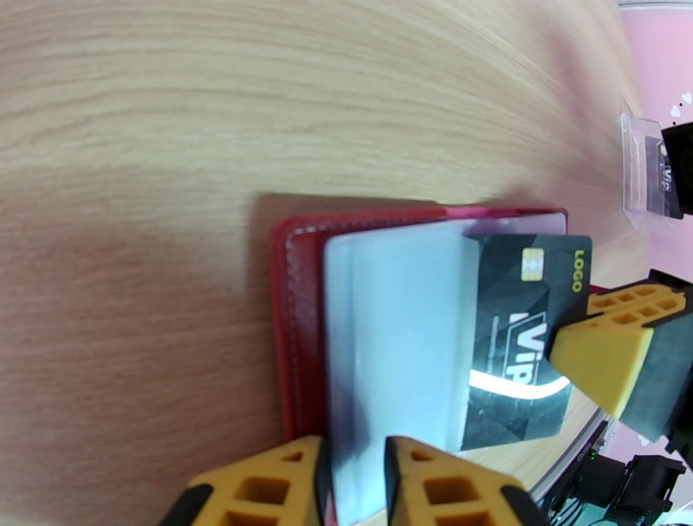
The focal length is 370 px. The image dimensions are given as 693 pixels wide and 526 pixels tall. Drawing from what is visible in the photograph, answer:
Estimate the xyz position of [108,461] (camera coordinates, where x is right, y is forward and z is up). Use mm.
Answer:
(-56, 61, -45)

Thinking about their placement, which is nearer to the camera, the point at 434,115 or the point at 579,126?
the point at 434,115

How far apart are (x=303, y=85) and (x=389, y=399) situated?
0.277ft

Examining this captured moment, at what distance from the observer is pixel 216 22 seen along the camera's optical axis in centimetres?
6.2

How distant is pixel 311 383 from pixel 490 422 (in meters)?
0.079

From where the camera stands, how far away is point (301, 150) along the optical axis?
80 mm

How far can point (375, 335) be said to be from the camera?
9.0cm

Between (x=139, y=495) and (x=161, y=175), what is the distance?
0.253ft

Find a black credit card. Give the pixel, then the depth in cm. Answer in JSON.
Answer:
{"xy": [520, 337], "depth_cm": 11.5}

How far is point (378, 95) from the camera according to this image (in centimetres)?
9.0

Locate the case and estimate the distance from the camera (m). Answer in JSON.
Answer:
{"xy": [645, 173], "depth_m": 0.249}

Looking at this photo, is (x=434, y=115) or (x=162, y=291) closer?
(x=162, y=291)

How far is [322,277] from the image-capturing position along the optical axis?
0.263ft

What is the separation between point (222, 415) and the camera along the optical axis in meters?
0.077

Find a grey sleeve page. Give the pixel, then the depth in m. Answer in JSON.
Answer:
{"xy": [398, 346], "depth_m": 0.095}

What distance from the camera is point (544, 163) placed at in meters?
0.149

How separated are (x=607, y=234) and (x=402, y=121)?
0.772ft

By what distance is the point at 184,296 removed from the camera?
0.229ft

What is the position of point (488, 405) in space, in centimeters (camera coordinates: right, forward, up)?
(5.1, 11.9, -4.9)

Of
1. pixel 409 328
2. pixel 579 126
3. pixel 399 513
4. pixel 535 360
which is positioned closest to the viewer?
pixel 399 513
